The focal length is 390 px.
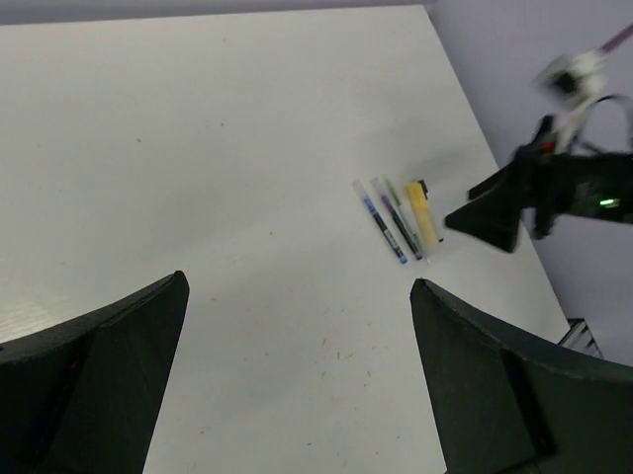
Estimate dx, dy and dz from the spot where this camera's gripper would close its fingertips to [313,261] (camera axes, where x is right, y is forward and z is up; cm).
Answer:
(0.3, 35.4, -1.0)

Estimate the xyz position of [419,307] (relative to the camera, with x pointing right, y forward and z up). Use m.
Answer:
(0.038, 0.138, -0.024)

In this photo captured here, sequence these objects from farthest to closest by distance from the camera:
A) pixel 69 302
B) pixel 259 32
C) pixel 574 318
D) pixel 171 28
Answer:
pixel 574 318, pixel 259 32, pixel 171 28, pixel 69 302

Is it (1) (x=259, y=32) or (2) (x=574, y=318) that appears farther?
(2) (x=574, y=318)

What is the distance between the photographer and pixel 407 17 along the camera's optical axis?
712 millimetres

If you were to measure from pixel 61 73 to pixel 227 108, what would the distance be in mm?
179

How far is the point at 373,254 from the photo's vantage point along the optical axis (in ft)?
1.815

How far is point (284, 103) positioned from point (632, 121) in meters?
0.552

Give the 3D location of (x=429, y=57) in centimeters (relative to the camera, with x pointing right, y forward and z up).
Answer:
(21.4, 71.7, 34.0)

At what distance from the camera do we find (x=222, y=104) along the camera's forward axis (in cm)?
48.7

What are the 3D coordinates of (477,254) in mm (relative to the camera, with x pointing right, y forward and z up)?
(279, 664, -25)

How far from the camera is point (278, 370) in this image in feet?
1.474

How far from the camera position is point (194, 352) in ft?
1.341

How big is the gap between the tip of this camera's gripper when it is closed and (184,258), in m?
0.308

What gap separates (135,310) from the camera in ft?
0.348

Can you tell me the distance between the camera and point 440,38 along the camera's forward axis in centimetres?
79.3

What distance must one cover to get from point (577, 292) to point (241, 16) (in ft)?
2.603

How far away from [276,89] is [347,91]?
4.88 inches

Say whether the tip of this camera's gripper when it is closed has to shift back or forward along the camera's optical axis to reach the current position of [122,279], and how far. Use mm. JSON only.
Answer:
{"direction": "forward", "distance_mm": 240}

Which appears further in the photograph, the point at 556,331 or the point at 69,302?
the point at 556,331

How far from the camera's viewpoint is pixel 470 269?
647mm

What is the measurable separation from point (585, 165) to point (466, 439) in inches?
12.90

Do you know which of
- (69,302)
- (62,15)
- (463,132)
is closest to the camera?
(69,302)

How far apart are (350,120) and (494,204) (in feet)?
0.950

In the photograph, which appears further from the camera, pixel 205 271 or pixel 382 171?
pixel 382 171

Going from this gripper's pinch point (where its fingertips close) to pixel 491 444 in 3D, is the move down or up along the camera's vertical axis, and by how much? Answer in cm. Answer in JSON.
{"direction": "down", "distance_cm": 2.6}

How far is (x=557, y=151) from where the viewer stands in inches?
13.06
